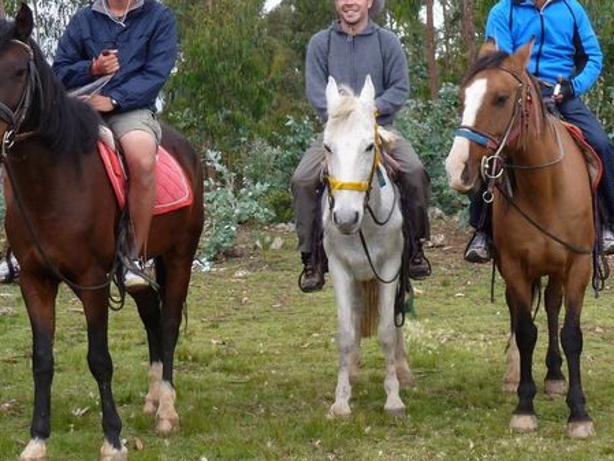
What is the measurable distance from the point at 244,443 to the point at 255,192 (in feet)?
34.5

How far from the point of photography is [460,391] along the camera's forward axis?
828 cm

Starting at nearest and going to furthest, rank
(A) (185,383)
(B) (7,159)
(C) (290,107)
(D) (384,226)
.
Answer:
(B) (7,159), (D) (384,226), (A) (185,383), (C) (290,107)

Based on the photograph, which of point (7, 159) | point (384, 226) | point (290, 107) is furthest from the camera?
point (290, 107)

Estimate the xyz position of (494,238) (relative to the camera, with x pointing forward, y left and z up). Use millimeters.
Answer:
(7230, -1131, -48)

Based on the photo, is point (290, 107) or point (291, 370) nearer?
point (291, 370)

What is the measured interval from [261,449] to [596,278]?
96.5 inches

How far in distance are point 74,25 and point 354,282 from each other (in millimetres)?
2372

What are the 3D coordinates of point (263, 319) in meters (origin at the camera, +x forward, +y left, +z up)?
(11.69, 0.43, -0.86)

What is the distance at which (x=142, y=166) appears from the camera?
679cm

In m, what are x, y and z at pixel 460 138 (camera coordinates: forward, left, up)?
(6.54, -0.84, 0.50)

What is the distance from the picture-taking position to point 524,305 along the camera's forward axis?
7.15 metres

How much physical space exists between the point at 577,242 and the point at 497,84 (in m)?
1.16

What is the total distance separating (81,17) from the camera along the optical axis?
714 cm

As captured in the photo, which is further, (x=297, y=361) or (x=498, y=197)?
(x=297, y=361)

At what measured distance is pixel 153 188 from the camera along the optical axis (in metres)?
6.86

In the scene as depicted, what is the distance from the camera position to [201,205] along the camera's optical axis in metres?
7.99

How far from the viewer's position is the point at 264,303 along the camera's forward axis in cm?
1268

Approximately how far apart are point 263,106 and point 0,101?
15154mm

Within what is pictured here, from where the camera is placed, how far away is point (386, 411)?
7.52 metres

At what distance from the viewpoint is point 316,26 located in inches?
1520

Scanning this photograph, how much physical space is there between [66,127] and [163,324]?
1.76 metres
